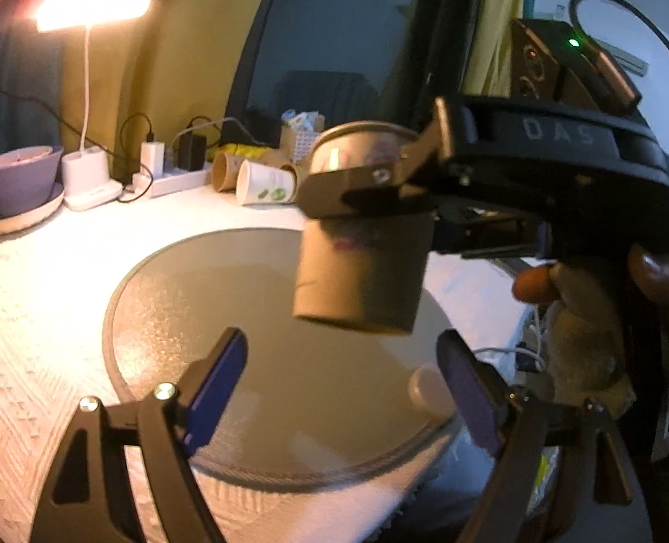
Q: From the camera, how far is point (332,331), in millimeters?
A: It's about 234 millimeters away.
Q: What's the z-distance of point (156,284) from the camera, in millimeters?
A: The depth is 230 millimeters.
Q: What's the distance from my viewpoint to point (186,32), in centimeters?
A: Close to 32.8 centimeters.
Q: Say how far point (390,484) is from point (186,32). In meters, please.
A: It's about 0.637 meters.
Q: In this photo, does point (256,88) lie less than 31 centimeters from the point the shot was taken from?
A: No.
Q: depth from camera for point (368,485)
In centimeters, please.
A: Roughly 12.9 centimeters.
